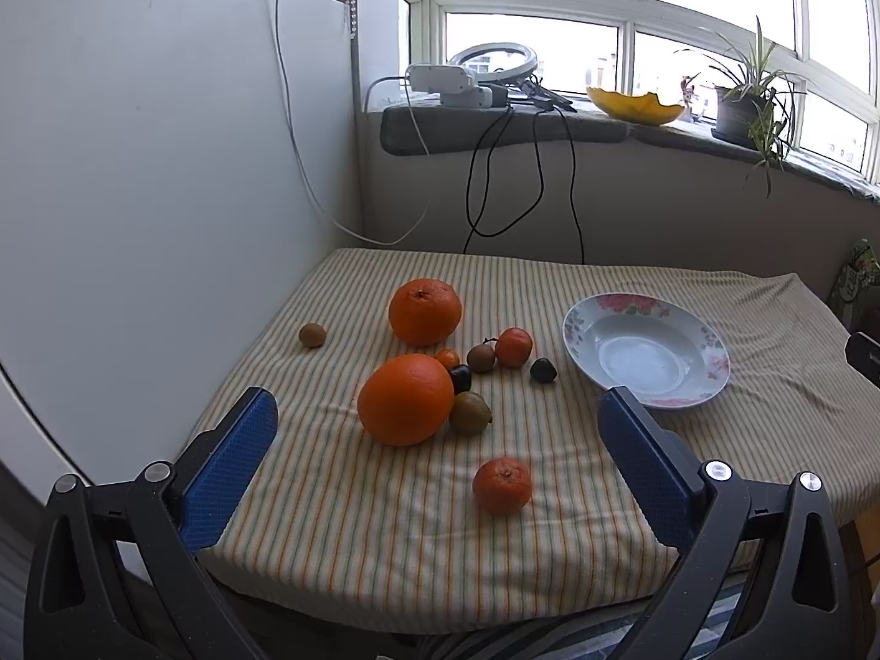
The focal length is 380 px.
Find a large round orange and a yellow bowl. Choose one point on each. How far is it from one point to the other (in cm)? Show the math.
Large round orange: pixel (405, 400), depth ~ 25.1 cm
Yellow bowl: pixel (630, 108), depth ~ 54.9 cm
Offset in the image plane ~ 51.4 cm
Depth offset = 54.9 - 25.1 = 29.8 cm
Straight-line distance = sqrt(offset in the image plane**2 + depth offset**2) = sqrt(51.4**2 + 29.8**2) = 59.4 cm
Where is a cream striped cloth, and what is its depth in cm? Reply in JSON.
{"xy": [350, 530], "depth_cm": 20.9}
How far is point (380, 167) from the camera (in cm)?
65.1
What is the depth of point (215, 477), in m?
0.07
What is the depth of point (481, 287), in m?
0.47
